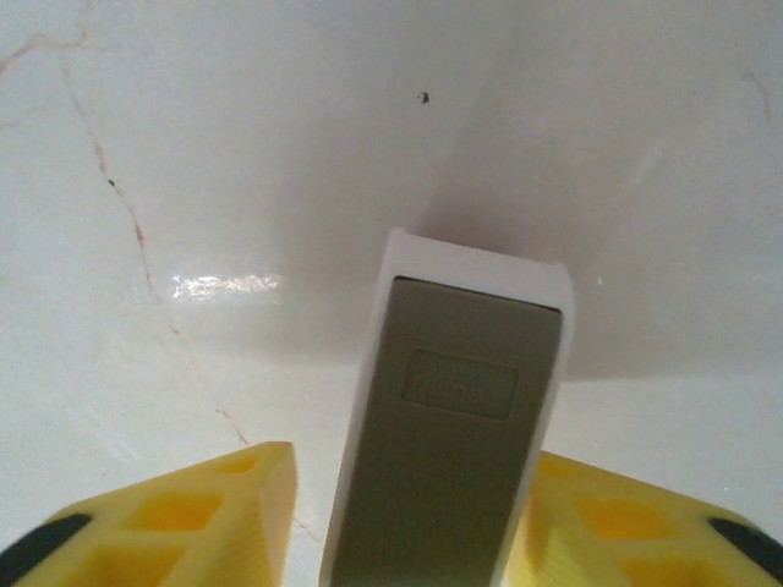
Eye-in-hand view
**wrist cam says up or down from the tool axis for the grey bar?**
Up

**How far laterally do the gripper fingers have to travel to be aligned with the grey bar? A rough figure will do.**
Right 9 mm

